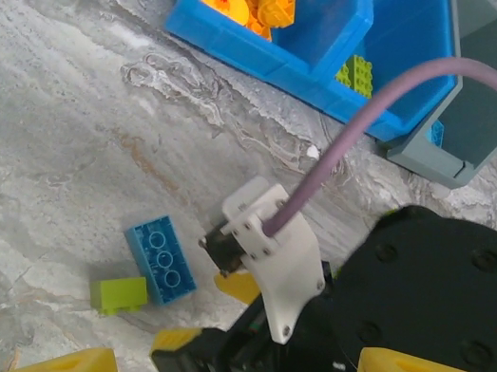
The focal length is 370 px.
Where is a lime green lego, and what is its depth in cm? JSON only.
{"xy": [123, 294], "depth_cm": 25.5}
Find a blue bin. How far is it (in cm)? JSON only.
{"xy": [396, 33], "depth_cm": 46.5}
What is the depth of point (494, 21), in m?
0.525
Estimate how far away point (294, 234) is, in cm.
18.7
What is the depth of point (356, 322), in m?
0.116
